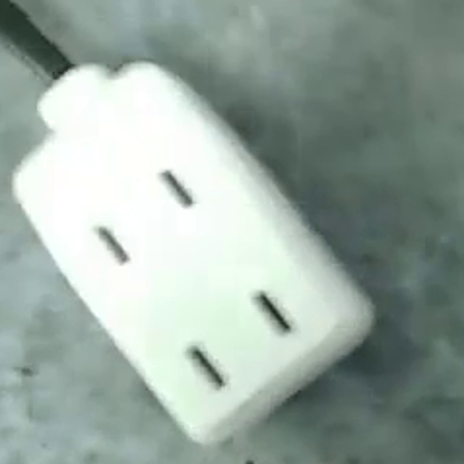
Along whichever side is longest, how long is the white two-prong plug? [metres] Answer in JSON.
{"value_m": 0.056}
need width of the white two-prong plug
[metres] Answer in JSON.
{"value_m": 0.031}
